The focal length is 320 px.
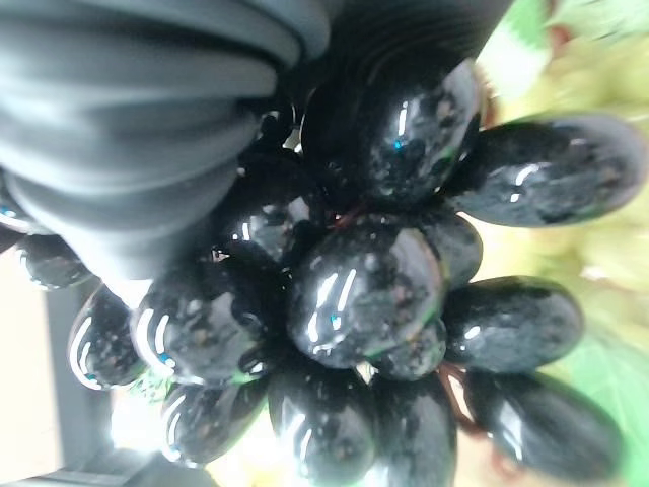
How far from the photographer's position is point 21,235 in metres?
0.099

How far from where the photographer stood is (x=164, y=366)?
0.217ft

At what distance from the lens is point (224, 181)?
2.50 inches

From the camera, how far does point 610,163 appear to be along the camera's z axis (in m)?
0.063

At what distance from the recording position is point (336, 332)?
0.062 metres

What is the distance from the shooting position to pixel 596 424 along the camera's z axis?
0.078 meters

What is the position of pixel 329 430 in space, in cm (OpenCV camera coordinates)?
(0.4, 3.6, 6.8)

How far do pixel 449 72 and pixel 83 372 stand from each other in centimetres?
10.9

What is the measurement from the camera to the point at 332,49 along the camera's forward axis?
6.6 cm

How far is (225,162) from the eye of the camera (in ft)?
0.205

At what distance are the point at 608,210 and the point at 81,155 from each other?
10.0cm

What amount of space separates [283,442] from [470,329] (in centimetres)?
5.1

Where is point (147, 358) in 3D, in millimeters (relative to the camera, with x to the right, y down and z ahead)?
(-34, 21, 67)

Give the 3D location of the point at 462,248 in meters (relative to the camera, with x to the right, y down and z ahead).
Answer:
(0.036, -0.003, 0.075)

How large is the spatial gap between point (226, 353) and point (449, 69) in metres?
0.070

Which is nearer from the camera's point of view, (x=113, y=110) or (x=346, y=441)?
(x=113, y=110)

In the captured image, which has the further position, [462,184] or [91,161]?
[462,184]

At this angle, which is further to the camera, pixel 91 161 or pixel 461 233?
pixel 461 233

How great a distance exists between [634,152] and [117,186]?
97 mm

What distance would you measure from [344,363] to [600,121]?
7.3 cm

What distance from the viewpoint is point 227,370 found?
6.7 cm
